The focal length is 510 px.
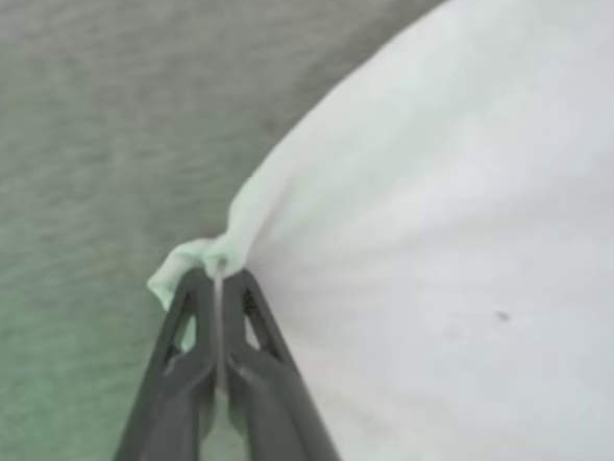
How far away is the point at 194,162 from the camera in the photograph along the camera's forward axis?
9.5 cm

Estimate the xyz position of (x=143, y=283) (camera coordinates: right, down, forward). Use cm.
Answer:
(-3.2, 1.0, 9.6)

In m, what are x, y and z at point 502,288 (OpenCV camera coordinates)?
(0.040, 0.012, 0.111)

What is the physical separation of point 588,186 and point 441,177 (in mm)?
31

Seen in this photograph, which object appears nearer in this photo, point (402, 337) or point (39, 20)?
point (39, 20)

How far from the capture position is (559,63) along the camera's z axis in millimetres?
105

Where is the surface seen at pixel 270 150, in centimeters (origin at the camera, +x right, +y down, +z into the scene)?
(-0.7, -1.5, 9.7)

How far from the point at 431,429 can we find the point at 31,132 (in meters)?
0.10

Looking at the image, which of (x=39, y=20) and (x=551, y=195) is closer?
(x=39, y=20)

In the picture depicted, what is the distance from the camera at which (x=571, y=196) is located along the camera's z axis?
11.0 cm

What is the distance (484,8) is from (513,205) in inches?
1.49

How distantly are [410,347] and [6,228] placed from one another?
8.5 centimetres

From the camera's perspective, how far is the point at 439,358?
11.2 cm

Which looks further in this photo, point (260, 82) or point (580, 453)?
point (580, 453)

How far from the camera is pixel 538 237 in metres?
0.11

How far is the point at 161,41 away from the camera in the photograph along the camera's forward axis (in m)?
0.09

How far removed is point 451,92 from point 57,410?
3.95 inches

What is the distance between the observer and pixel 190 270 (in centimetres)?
9.5

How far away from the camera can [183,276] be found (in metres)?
0.09

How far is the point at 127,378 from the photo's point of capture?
99mm

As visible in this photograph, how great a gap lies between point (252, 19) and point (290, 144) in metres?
0.02
